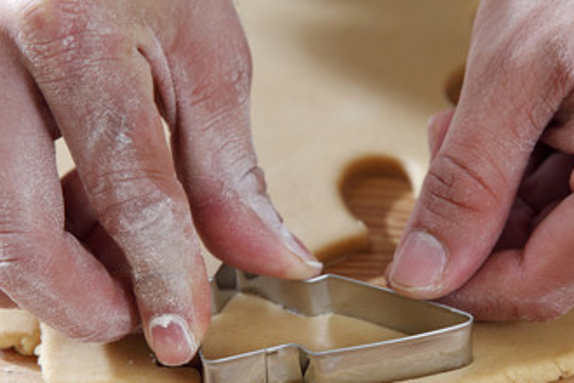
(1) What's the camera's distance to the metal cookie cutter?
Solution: 0.323 metres
